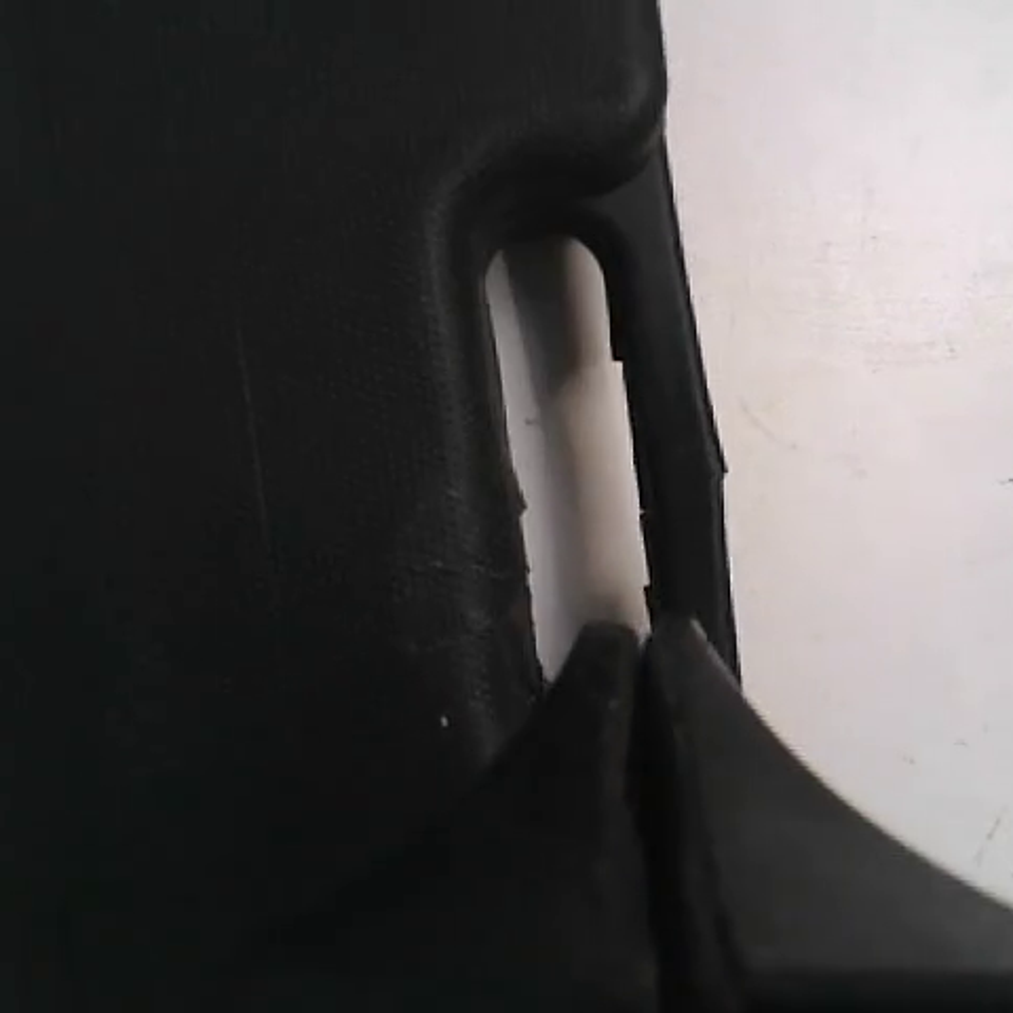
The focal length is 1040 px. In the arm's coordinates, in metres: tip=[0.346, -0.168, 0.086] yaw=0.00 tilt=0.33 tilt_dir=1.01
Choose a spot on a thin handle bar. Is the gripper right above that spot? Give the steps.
Thin handle bar: pixel (672, 404)
Where the gripper would land: (555, 567)
Offset right in the picture ≈ 0.015 m
Offset up in the picture ≈ 0.036 m
Picture right, in the arm's axes = (cos(yaw), sin(yaw)) = (cos(0.00), sin(0.00)) = (1.000, 0.000)
Picture up, in the arm's axes = (-sin(yaw), cos(yaw)) = (0.000, 1.000)
Move = offset right × picture right + offset up × picture up = 0.015 × (1.000, 0.000) + 0.036 × (0.000, 1.000) = (0.015, 0.036) m
Goal = tip + move = (0.346, -0.168) + (0.015, 0.036) = (0.361, -0.132) m
Length of the move = √(0.015² + 0.036²) = 0.039 m
Lined up (within 0.02 m)? 0.039 ≥ 0.02, so no
